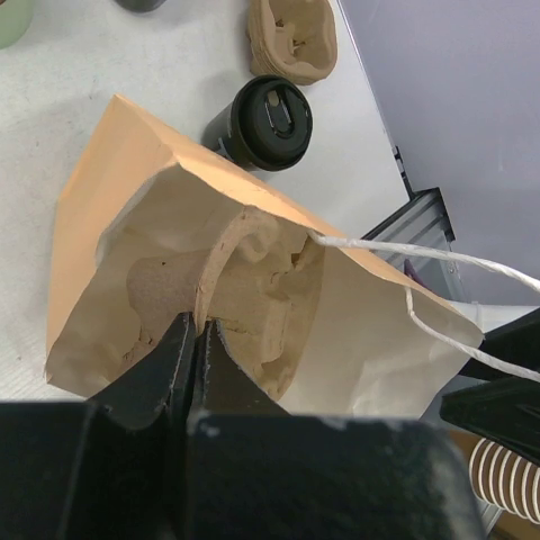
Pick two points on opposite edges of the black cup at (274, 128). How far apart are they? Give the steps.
Actual span ≈ 8.3 cm
Endpoints: (231, 104), (306, 147)
Span in the image = √((306 - 231)² + (147 - 104)²) = 86 px
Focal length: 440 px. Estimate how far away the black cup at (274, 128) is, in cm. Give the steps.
Distance from the camera = focal length · actual span / span in the image = 440 · 8.3 / 86 = 42.5 cm
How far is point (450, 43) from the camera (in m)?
0.57
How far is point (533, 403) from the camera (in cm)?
20.3
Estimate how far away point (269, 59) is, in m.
0.46
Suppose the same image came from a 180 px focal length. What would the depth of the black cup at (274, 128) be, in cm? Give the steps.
Distance from the camera = focal length · actual span / span in the image = 180 · 8.3 / 86 = 17.4 cm
